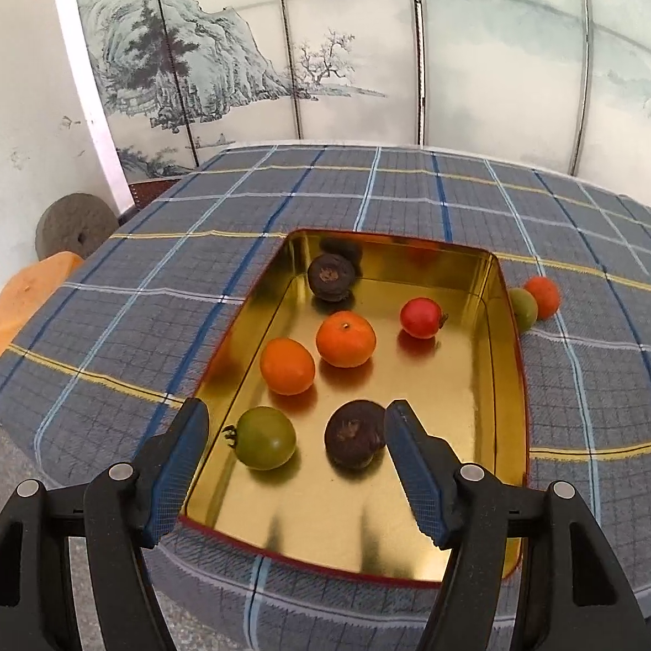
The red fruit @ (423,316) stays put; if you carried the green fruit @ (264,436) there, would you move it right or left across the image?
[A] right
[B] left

A

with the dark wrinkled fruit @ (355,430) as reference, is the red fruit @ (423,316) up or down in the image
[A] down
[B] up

B

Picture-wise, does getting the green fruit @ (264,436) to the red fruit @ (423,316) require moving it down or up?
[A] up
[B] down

A

